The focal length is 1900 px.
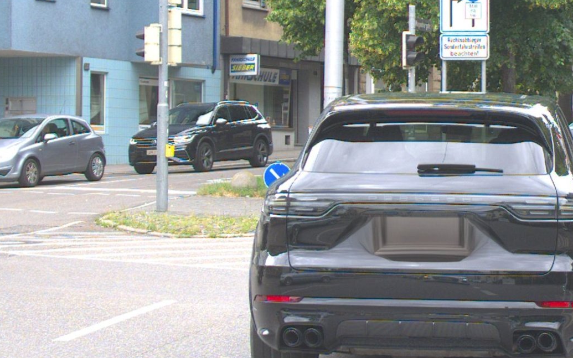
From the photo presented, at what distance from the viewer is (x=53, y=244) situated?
24.2 m

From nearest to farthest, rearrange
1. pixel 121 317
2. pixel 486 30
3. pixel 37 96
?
pixel 121 317
pixel 486 30
pixel 37 96

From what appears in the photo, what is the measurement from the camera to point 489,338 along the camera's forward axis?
9.31 metres

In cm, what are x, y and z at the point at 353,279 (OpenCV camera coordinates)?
(33, 50, 941)

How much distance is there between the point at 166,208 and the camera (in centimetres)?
3170

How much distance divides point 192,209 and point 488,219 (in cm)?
2239

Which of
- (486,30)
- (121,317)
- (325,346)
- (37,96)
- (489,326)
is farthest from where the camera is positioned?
(37,96)

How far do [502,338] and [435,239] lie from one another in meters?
0.59

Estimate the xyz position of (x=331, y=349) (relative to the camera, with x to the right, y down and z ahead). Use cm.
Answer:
(23, 88, 992)

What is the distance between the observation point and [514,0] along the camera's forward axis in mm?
35710

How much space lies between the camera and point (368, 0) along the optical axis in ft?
117

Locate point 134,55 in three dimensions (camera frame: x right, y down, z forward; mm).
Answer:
(-4017, -3243, 50236)

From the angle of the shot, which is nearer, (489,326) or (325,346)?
(489,326)

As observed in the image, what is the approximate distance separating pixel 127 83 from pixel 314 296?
40681mm

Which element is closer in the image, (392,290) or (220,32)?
(392,290)

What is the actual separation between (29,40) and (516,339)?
3766cm

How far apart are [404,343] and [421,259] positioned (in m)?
0.42

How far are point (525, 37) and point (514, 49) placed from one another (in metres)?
0.32

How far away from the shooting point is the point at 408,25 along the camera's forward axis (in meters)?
34.9

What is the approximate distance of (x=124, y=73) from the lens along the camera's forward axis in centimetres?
4976

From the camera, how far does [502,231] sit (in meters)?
9.22

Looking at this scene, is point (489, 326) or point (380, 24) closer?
point (489, 326)

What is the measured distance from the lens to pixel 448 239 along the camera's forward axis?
30.7ft
